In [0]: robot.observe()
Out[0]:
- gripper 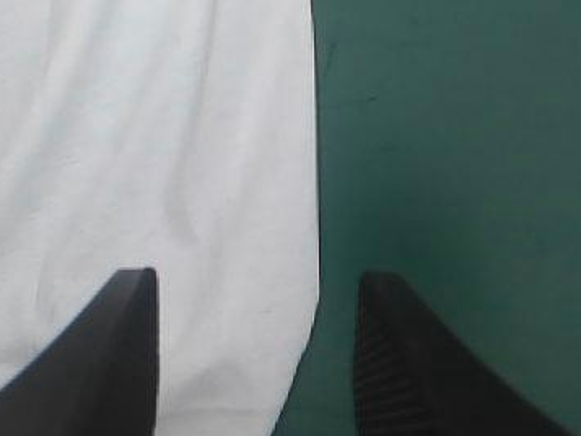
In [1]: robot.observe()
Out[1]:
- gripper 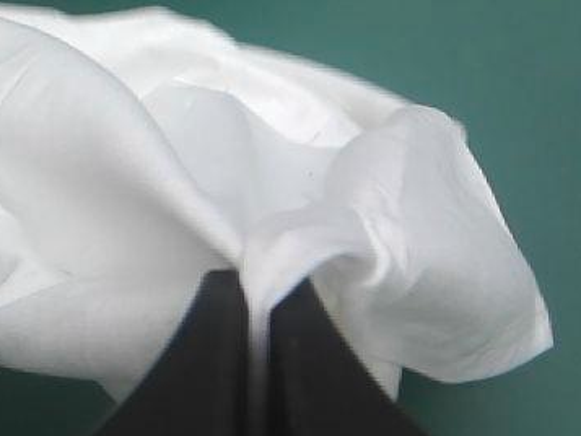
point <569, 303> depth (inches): 14.8
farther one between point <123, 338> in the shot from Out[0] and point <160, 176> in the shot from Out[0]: point <160, 176> in the shot from Out[0]
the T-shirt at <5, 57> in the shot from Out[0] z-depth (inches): 13.8
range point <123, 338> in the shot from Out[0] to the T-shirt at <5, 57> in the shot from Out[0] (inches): 11.3
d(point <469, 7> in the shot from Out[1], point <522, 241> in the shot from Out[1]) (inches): 5.0
